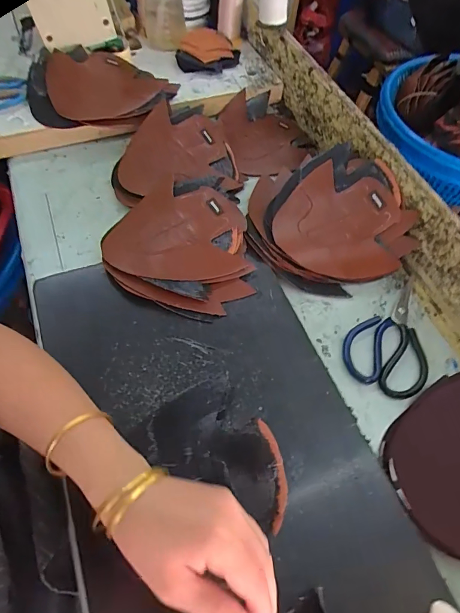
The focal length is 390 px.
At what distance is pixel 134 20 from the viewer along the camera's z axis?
2.506ft

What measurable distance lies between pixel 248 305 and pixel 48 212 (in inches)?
13.47

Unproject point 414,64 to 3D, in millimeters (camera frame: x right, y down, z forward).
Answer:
(526, -689, 1101)

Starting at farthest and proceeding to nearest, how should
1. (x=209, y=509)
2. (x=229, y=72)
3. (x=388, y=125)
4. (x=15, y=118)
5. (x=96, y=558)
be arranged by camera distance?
(x=388, y=125) > (x=229, y=72) > (x=15, y=118) > (x=96, y=558) > (x=209, y=509)

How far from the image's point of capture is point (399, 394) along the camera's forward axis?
46.9cm

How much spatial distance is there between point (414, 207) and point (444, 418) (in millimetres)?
277

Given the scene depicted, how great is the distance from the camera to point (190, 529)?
0.232 m

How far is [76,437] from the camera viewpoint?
285 millimetres

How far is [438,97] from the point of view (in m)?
1.015

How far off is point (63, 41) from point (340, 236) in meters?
0.659

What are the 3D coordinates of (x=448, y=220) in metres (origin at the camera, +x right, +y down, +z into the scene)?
(0.270, -0.106, 0.478)

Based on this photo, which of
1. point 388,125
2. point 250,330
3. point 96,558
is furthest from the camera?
point 388,125

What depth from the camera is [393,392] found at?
1.546 feet

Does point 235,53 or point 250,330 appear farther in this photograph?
point 235,53

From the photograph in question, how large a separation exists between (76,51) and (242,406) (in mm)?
706

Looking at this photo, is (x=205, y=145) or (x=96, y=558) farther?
(x=205, y=145)

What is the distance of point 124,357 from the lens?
0.445 meters

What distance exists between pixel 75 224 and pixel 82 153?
6.34 inches

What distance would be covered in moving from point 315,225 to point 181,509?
1.357 ft

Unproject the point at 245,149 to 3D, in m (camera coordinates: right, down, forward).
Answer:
(0.027, -0.276, 0.681)

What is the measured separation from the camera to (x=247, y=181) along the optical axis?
0.643 metres

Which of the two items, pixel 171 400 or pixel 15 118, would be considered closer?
pixel 171 400

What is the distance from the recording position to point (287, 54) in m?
0.674
